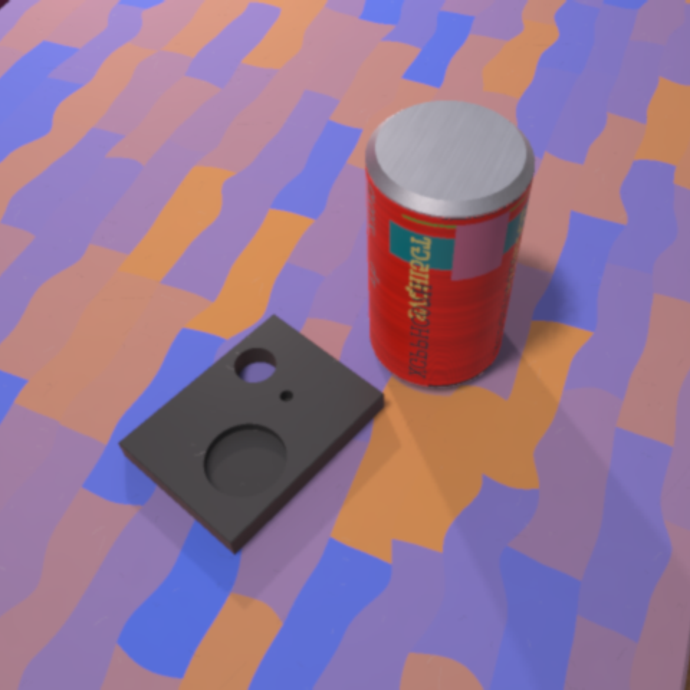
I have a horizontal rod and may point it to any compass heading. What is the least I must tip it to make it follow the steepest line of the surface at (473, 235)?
Approx. 90°.
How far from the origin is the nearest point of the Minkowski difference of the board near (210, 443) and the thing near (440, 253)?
Approx. 1.5 centimeters.
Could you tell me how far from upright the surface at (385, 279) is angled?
Approx. 0°.
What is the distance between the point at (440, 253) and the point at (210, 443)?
Approx. 13.5 centimeters.
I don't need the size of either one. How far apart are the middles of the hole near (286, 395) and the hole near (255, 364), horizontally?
Approx. 2.4 centimeters.
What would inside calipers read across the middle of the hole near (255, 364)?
Approx. 2.0 centimeters.
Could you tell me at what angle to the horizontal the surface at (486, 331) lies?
Approx. 90°.
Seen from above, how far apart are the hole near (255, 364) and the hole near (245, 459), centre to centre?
Approx. 5.0 centimeters.
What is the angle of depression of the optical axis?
Approx. 54°.
